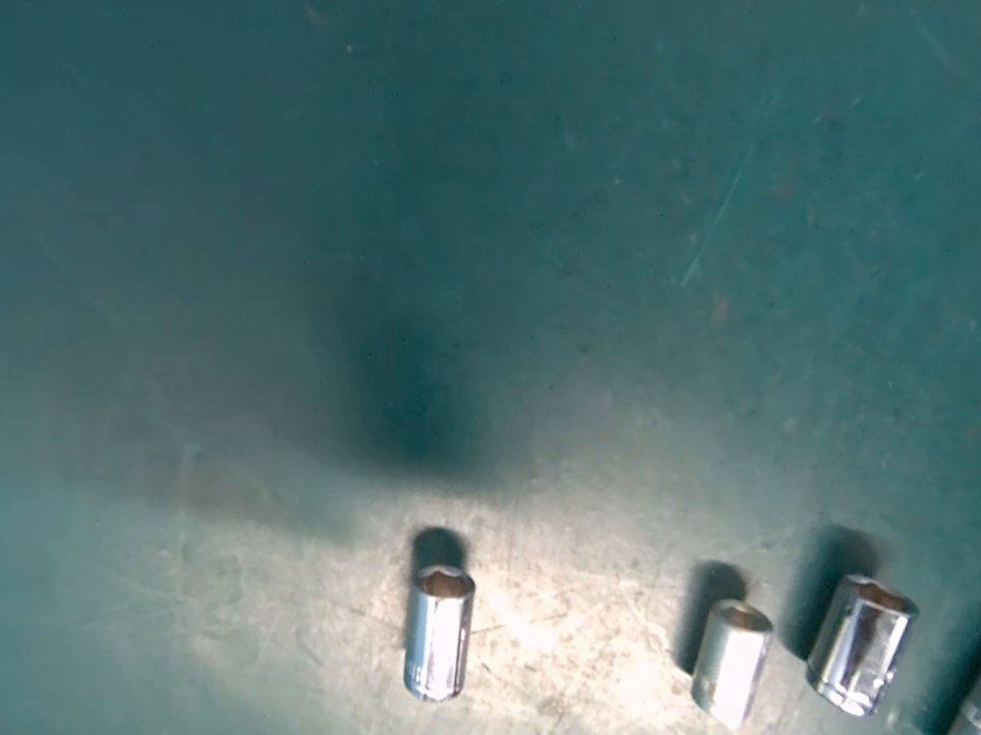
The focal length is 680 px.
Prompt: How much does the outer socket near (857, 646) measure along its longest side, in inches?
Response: 0.9 inches

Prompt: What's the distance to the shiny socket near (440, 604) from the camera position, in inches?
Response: 4.7 inches

